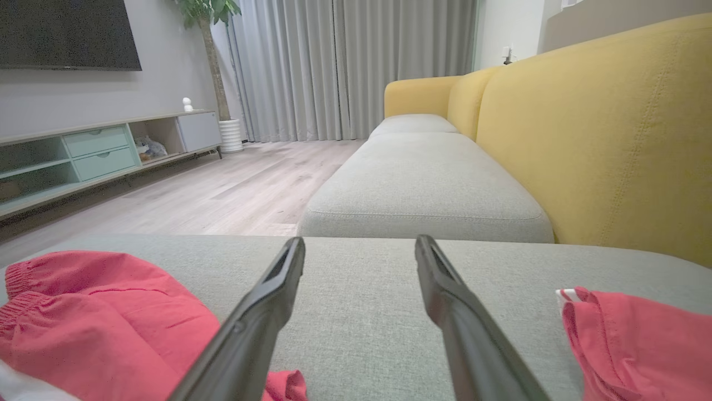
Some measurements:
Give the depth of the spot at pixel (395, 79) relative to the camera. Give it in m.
3.24 metres, roughly.
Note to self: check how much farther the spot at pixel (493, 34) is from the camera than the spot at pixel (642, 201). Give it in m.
Something like 1.79 metres.
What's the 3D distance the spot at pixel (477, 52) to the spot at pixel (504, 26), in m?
The distance is about 0.89 metres.
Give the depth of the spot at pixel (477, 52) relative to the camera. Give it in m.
About 2.75 metres from the camera.
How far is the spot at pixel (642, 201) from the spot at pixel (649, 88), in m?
Best guess: 0.17 metres.
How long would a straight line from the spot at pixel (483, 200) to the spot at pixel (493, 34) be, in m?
About 2.37 metres.
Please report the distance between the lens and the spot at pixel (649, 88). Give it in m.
Maybe 0.38 metres.
